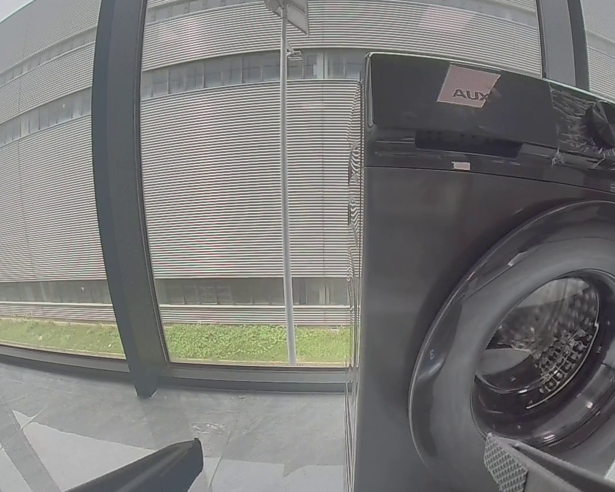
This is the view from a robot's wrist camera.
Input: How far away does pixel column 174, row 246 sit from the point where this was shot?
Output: 40.3 in.
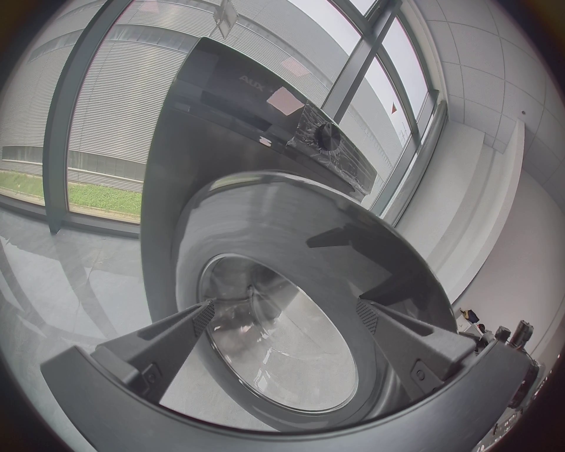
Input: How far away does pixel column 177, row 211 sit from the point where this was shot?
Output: 9.1 in.
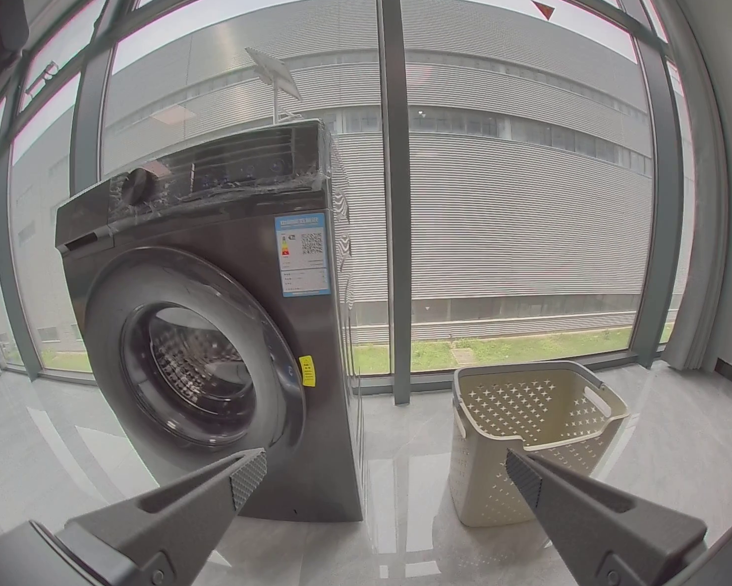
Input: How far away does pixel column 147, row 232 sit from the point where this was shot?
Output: 12.7 in.
